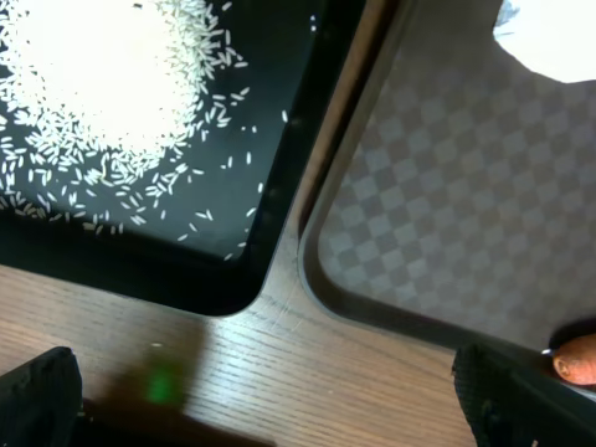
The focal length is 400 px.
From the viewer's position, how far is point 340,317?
9.90 inches

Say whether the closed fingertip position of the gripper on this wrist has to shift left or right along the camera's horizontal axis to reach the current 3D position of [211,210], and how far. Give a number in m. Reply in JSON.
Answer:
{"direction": "left", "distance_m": 0.041}

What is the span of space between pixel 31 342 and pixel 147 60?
0.189m

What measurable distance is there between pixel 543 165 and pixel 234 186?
179 mm

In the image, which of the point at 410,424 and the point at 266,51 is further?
the point at 410,424

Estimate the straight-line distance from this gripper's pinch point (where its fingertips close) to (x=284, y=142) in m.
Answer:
0.148

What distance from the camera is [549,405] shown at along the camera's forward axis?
0.229ft

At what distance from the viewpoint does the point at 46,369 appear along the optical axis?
3.07 inches

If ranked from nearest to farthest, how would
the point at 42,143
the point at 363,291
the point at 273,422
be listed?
the point at 42,143, the point at 363,291, the point at 273,422

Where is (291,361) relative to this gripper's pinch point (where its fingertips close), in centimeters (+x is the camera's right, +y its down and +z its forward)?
(0.4, 5.9, 17.5)

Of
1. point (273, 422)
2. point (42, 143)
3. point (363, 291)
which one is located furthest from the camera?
point (273, 422)

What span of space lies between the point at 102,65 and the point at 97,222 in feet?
0.278

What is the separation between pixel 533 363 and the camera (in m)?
0.291

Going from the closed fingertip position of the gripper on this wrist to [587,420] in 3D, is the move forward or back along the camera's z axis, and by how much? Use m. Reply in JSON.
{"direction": "back", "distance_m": 0.031}

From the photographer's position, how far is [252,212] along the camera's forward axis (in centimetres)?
23.1

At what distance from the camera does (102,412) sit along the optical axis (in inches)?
10.48

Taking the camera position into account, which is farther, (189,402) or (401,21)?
(189,402)

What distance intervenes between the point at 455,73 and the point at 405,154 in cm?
4.8

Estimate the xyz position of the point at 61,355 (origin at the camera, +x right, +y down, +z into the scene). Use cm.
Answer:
(-5.2, 2.9, 8.4)

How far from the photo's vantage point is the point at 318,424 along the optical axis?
292 mm

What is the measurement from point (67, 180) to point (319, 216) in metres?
0.141

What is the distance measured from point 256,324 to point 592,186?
22.0 centimetres

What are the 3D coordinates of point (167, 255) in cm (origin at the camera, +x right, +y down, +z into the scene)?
(-7.7, 1.9, 23.2)

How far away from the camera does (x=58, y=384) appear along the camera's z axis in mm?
83

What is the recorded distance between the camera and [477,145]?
23.5 cm

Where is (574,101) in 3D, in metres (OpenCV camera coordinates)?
(0.152, -0.068, 0.234)

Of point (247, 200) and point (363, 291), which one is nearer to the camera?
point (247, 200)
